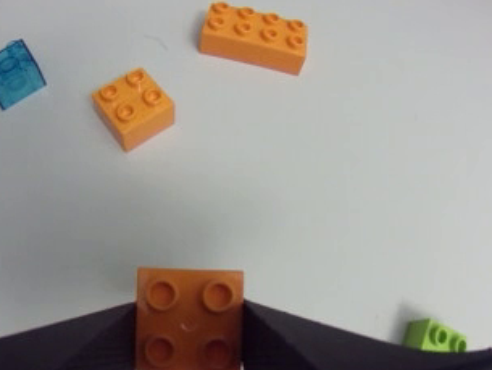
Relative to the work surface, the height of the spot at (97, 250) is zero centimetres.
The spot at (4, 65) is two centimetres above the work surface.
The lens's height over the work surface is seventeen centimetres.
